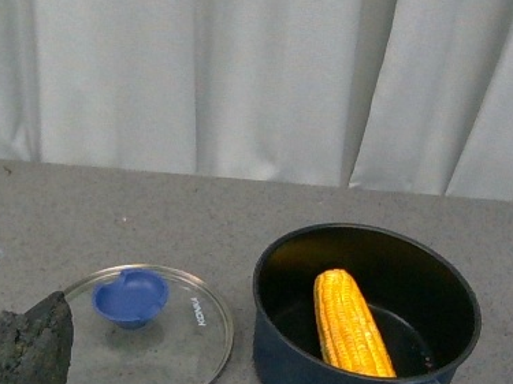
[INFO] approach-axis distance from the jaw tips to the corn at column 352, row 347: 21.4 cm
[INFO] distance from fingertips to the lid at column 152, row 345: 39.2 cm
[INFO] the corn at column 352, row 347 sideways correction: 6.8 cm right
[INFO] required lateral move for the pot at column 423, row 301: Right
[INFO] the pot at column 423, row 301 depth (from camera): 48.0 cm
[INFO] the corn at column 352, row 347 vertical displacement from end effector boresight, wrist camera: 21.5 cm down
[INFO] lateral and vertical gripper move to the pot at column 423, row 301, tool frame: 14.8 cm right, 24.0 cm down
